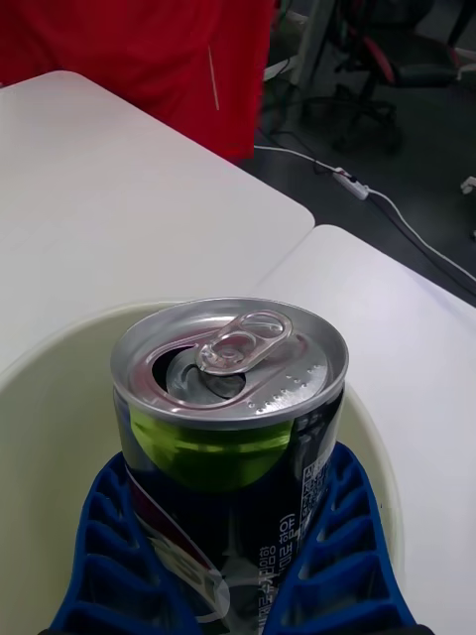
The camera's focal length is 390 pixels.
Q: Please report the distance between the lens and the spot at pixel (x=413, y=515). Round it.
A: It's roughly 0.40 metres from the lens.
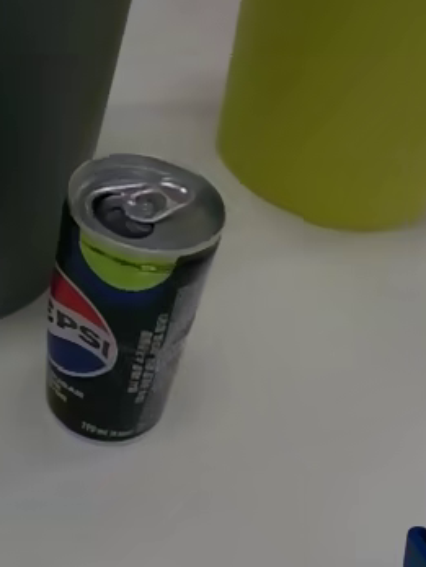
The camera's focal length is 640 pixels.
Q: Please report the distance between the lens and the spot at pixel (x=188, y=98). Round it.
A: It's roughly 0.50 metres from the lens.
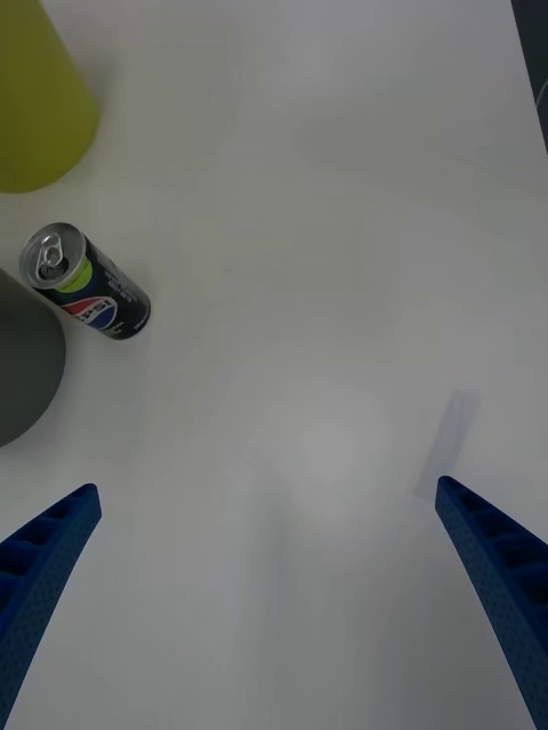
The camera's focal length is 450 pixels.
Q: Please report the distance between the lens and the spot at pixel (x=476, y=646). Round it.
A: It's roughly 0.28 metres from the lens.
